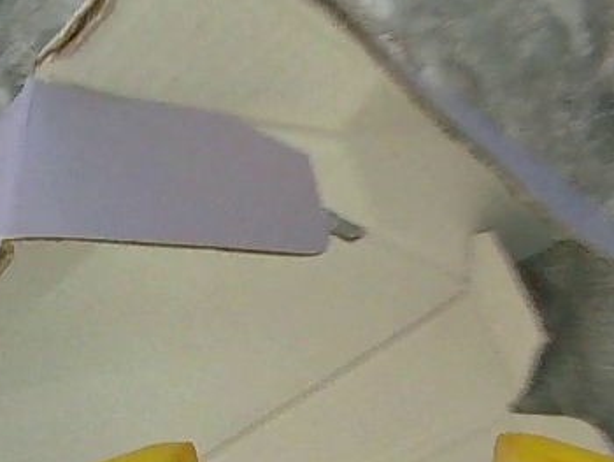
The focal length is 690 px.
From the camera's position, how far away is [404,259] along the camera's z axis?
191mm

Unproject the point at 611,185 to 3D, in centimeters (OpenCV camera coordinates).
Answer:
(8.5, -1.3, 18.8)

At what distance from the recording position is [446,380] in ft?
0.692

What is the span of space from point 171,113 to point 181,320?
0.209 feet

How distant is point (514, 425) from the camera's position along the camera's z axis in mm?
192

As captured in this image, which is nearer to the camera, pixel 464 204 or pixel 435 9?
pixel 464 204

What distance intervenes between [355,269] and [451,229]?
0.093ft

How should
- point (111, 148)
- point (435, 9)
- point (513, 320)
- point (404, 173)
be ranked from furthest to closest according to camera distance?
point (435, 9) > point (513, 320) > point (404, 173) > point (111, 148)

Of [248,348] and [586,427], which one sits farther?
[248,348]

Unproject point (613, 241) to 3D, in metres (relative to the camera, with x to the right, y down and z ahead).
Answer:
(0.084, 0.003, 0.184)

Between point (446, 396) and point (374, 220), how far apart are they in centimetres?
7.0

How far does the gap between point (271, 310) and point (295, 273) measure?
0.057ft

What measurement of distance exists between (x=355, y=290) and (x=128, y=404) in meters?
0.076

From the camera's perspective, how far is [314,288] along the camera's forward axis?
0.619 feet

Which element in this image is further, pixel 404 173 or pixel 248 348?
pixel 248 348

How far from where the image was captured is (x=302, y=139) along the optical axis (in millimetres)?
143

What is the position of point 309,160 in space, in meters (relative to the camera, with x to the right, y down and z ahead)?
(0.001, -0.015, 0.141)

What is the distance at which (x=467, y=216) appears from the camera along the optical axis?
18.0cm

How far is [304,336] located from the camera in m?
0.211

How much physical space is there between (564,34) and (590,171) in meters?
0.047

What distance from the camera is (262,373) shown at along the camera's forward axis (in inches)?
8.87

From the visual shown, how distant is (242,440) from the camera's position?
0.871ft

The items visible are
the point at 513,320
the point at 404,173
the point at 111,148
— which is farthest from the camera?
the point at 513,320
